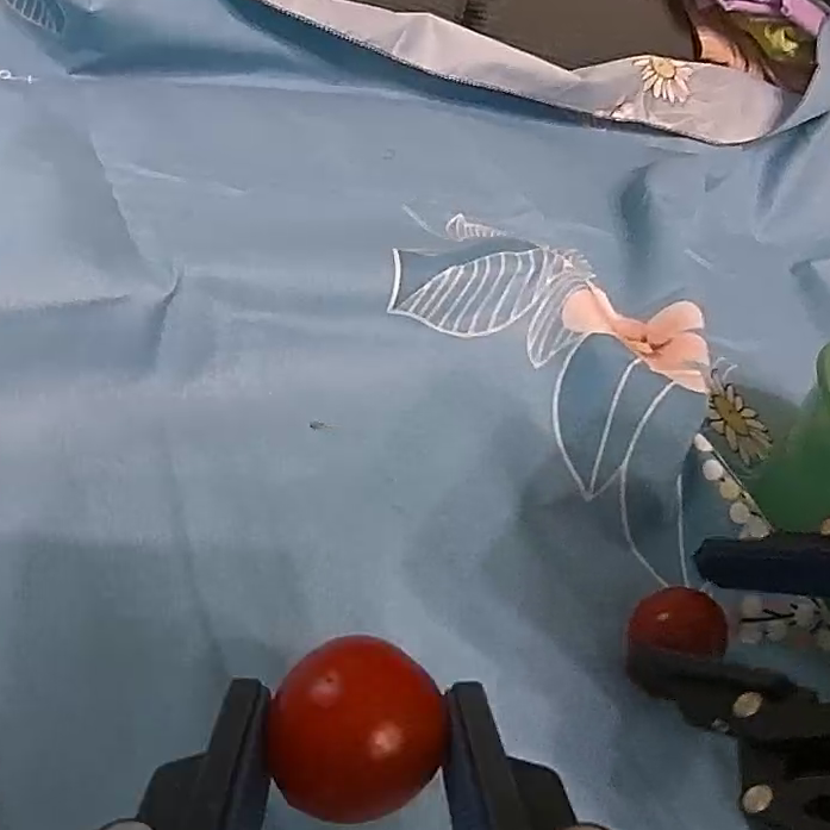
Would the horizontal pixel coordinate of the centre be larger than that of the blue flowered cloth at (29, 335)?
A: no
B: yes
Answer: B
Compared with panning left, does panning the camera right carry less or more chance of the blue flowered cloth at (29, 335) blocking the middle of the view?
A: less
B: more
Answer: A
